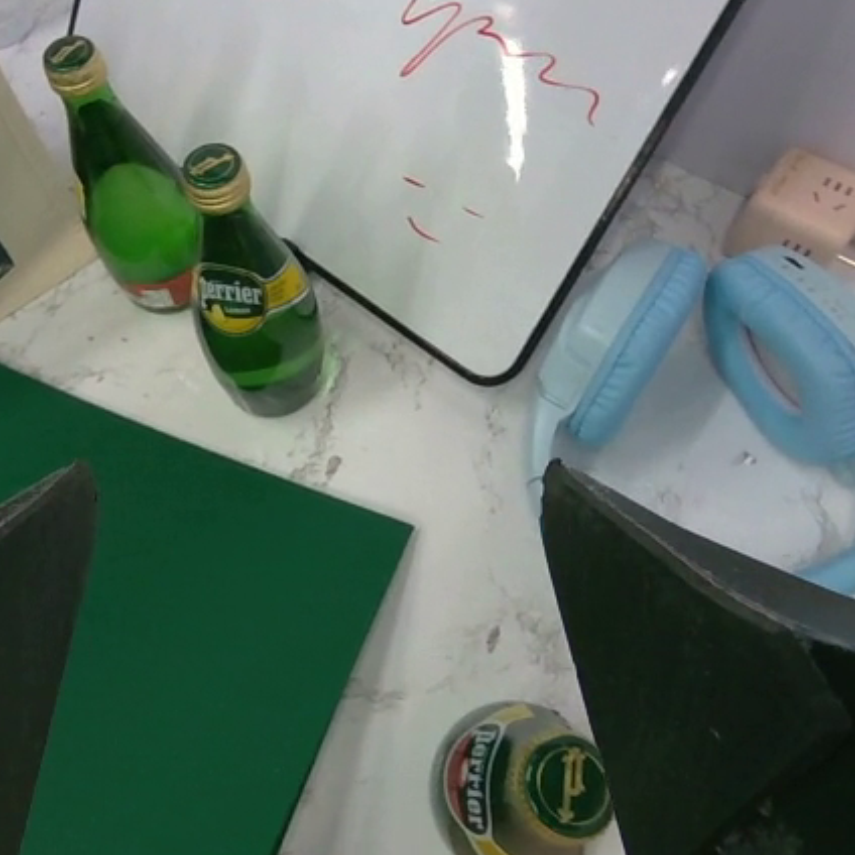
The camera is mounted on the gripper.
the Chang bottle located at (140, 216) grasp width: 2 inches
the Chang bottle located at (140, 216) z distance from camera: 17 inches
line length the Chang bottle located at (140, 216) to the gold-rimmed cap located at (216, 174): 5 inches
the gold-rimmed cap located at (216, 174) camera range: 13 inches
